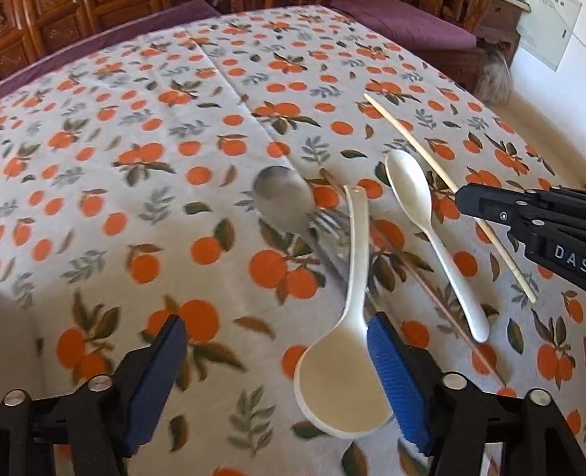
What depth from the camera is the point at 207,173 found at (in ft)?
0.801

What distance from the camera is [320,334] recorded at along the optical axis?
17.8 cm

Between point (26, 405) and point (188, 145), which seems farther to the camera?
point (188, 145)

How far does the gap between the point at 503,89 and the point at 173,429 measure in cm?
183.8

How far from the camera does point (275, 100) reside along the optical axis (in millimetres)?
308

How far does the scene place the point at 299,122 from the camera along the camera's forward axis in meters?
0.286

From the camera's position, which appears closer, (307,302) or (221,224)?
(307,302)

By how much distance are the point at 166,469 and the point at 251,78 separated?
1.212 feet

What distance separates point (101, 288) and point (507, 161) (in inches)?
15.29

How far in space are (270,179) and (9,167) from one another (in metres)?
0.307

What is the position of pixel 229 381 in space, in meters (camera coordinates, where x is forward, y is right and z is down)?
(0.160, -0.034, 0.078)

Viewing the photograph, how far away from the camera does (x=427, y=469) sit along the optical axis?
13.2 cm

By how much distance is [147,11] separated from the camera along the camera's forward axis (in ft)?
2.706

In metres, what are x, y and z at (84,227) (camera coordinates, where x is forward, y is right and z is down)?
(0.210, -0.161, -0.008)

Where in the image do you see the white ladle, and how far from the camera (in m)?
(344, 383), 0.147 m

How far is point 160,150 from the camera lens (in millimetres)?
260

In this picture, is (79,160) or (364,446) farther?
(79,160)

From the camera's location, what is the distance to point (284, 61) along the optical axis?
0.364m
